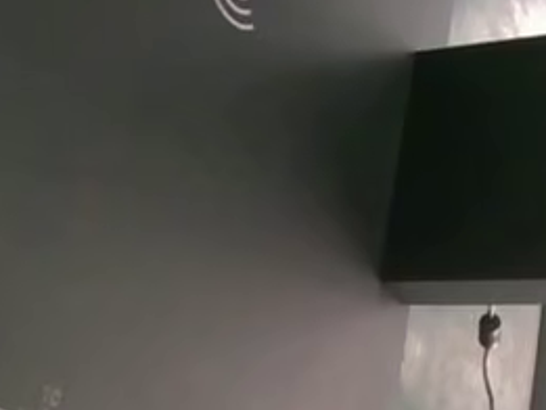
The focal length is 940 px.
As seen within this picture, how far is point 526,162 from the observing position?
19.03 inches

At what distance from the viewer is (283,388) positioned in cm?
41.1

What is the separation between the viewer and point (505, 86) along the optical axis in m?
0.509

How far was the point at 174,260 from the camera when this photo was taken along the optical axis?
1.157 ft

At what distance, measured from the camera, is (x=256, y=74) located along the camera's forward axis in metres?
0.405

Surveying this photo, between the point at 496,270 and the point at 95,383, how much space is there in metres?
0.233

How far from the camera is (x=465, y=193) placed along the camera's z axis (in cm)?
49.5

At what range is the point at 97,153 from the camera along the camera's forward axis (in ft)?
1.058

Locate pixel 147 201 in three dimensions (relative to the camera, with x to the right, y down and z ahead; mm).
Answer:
(-44, -1, 343)

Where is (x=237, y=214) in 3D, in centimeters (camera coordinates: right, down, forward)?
(-1.3, 0.4, 38.8)

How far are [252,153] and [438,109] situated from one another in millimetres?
165

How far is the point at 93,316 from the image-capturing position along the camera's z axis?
0.317m

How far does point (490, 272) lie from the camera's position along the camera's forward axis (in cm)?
47.0

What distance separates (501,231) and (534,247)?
21 mm

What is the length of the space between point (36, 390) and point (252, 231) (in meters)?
0.129

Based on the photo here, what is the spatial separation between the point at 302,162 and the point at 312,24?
67 millimetres

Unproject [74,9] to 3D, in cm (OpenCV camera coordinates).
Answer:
(-6.3, -6.3, 31.8)
